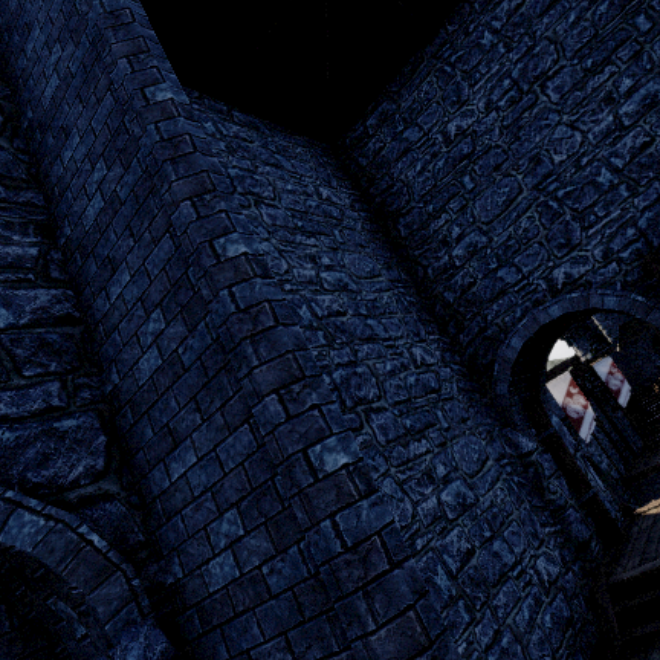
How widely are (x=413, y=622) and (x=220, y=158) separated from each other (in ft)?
21.8

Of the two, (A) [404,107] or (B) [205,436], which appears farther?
(A) [404,107]

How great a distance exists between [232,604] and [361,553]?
1086mm

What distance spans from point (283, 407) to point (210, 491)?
0.88 metres

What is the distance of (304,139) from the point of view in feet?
32.3

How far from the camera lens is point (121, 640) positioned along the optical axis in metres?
3.28

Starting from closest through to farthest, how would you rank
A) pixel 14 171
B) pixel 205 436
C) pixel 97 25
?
pixel 205 436 < pixel 97 25 < pixel 14 171

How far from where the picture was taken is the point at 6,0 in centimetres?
552

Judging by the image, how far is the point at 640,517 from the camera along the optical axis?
8426 millimetres

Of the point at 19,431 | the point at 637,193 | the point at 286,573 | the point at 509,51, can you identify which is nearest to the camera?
the point at 286,573

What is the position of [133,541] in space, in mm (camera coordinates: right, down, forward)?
(-1328, 1454, 3703)

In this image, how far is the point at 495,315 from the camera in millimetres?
8396

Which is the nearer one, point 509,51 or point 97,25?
point 97,25

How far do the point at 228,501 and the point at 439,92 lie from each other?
8488mm

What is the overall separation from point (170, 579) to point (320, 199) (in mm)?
6585

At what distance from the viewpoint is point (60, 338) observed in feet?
13.9

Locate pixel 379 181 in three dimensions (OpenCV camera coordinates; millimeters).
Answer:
(1069, -3107, 9905)

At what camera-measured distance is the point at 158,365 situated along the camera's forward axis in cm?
370

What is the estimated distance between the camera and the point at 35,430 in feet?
12.3

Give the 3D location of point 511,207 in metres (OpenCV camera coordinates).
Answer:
(3.18, -2.16, 8.08)

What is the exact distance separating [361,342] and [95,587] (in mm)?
4307

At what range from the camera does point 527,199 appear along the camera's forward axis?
7.88 m
